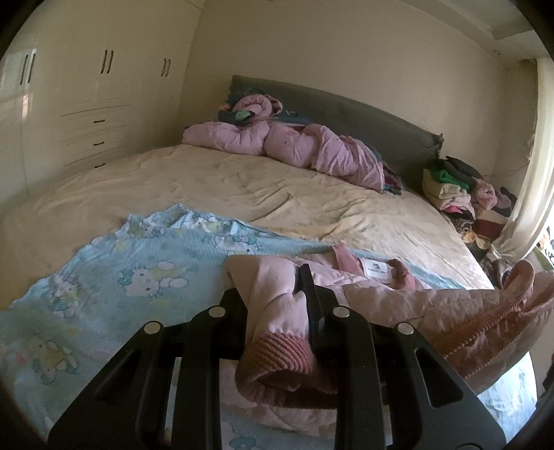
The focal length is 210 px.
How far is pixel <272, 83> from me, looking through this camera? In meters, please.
I'd say 1.722 m.

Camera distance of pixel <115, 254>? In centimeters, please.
The depth is 34.4 cm.

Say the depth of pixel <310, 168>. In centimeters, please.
Roughly 129.3 cm.

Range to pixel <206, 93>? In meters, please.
Estimated at 2.002 m.

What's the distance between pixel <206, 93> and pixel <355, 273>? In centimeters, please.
Roughly 240.5 cm.

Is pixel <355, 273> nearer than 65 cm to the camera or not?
Yes

